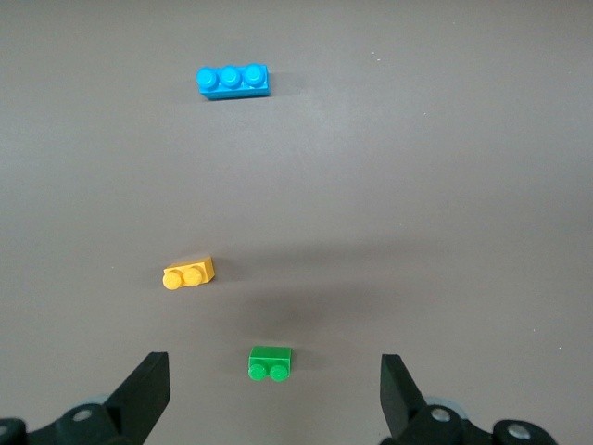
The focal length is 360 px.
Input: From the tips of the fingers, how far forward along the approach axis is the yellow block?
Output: 0.350 meters more.
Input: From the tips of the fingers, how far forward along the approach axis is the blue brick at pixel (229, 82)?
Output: 0.339 meters more.
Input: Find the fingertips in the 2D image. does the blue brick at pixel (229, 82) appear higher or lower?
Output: The blue brick at pixel (229, 82) is higher in the 2D image.
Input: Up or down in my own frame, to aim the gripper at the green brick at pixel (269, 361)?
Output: You'd move down.
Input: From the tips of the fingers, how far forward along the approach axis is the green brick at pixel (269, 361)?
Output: 0.364 meters more.
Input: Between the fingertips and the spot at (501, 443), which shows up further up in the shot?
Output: The fingertips are further up in the shot.
